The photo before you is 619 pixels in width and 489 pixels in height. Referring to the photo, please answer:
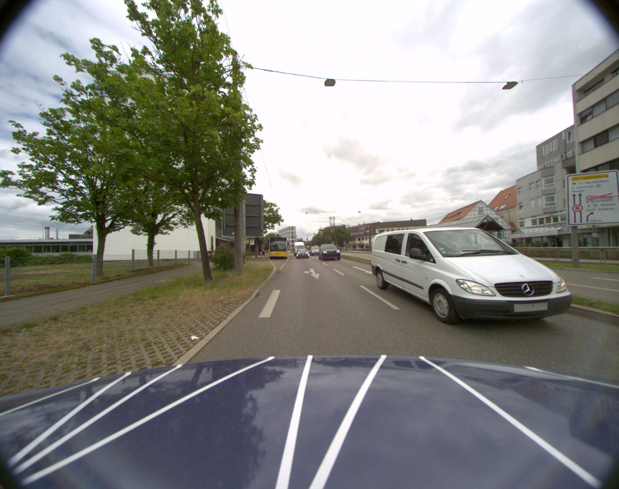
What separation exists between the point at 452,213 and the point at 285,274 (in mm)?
68116

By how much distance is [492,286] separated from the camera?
386cm

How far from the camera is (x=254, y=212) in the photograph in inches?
598

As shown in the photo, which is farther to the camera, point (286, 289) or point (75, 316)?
point (286, 289)

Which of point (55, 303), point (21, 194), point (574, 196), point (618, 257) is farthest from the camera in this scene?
point (618, 257)

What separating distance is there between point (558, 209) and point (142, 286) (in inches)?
2024

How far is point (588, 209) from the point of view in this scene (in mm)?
12291

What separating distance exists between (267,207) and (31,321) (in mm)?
22985

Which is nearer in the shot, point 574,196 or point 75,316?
point 75,316

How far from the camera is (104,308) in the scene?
18.9 feet

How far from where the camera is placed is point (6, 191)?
27.2 feet

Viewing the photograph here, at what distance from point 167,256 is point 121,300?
2396 cm

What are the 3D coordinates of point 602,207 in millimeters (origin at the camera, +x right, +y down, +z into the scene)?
(16177, -2181, 12045)

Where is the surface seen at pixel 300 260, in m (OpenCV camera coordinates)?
(-1.29, 1.63, 26.53)

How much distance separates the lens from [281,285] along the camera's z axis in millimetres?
9468

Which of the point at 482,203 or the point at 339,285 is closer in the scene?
the point at 339,285

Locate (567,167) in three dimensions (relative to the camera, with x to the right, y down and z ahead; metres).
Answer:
(37.35, -11.46, 31.58)

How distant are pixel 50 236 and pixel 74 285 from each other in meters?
57.1

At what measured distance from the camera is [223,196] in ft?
28.2

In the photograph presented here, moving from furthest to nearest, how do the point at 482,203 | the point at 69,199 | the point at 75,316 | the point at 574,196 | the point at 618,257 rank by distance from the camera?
the point at 482,203, the point at 618,257, the point at 574,196, the point at 69,199, the point at 75,316

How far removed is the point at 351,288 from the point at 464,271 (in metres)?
4.47

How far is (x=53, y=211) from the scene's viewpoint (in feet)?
30.0

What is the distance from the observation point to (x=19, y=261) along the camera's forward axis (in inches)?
991
